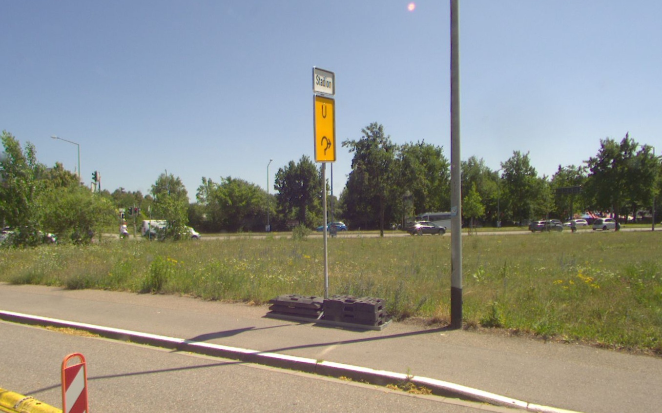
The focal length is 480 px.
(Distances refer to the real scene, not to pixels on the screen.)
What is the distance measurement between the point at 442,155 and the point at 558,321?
246 ft

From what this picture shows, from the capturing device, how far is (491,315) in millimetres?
6853

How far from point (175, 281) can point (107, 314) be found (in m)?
2.10

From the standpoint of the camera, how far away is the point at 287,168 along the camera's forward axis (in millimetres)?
70273

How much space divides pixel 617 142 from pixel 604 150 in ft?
5.04

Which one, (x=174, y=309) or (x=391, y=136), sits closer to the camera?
(x=174, y=309)

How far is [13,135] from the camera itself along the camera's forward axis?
23.2 metres

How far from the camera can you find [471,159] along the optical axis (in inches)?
3170

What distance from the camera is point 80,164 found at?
49298mm

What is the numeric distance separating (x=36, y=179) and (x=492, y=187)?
69.4 metres

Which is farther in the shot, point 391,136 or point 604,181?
point 604,181

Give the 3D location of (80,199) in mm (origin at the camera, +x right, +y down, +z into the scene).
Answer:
(-13535, -403, 25018)

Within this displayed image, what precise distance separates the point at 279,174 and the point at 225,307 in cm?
6226

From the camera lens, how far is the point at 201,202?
68.7 metres

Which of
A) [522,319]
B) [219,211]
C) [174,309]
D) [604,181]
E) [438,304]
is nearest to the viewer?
[522,319]

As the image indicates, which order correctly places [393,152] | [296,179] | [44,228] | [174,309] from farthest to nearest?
[296,179], [393,152], [44,228], [174,309]

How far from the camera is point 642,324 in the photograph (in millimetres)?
6315

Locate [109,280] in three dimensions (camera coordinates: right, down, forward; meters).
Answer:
(-5.10, 1.64, 10.65)

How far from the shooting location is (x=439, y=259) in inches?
783

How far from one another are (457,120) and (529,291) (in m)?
4.02

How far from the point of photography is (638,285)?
395 inches

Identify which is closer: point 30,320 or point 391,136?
point 30,320

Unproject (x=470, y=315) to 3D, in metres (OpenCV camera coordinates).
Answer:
(1.98, 1.50, 6.93)
